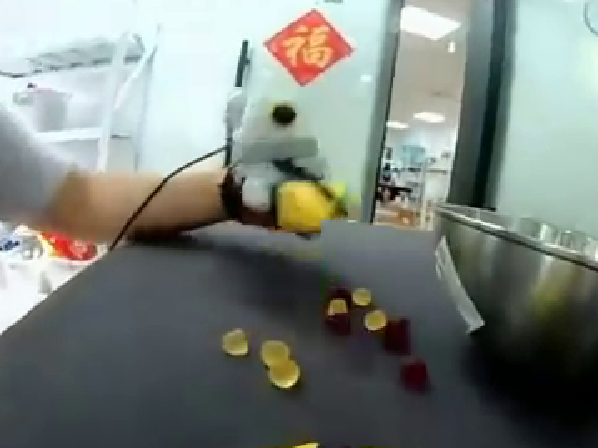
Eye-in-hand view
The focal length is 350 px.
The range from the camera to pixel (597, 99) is 18 inches.
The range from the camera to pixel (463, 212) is 9 inches.
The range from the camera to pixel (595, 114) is 19 inches.
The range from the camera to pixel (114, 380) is 5 inches.
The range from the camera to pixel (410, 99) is 76 inches.
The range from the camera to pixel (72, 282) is 10 inches.
